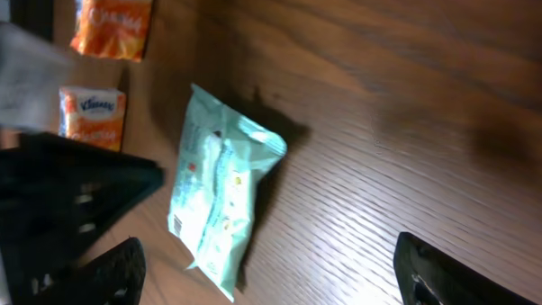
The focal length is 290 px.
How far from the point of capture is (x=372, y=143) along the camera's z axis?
0.479ft

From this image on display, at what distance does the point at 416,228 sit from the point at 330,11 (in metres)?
0.115

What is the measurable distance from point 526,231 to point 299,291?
0.120 meters

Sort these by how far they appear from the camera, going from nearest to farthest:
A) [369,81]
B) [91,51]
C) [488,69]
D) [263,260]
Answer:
[488,69] < [369,81] < [263,260] < [91,51]

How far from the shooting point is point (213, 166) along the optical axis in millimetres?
187

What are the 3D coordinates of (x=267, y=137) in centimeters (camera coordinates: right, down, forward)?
(-0.2, -0.9, 16.3)

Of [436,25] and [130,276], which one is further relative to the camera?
[436,25]

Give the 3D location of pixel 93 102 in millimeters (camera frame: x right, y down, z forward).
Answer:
(-161, -46, 259)

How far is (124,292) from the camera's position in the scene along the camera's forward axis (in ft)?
0.273

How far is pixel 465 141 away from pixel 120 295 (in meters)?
0.138

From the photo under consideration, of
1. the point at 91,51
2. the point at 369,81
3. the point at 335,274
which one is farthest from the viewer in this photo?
the point at 91,51

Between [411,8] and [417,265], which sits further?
[411,8]

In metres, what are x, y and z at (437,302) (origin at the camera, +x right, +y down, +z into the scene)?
(0.047, 0.042, 0.082)

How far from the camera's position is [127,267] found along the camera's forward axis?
0.084 metres

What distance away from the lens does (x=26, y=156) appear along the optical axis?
6.01 inches

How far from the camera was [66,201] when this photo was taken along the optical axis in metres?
0.158

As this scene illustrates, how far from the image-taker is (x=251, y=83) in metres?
0.188

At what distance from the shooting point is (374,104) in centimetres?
14.3

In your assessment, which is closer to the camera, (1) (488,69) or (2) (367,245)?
(1) (488,69)

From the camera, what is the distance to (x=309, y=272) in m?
0.176

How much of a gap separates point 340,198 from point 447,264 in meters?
0.088

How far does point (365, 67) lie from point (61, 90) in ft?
0.831

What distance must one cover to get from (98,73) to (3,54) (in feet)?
0.707
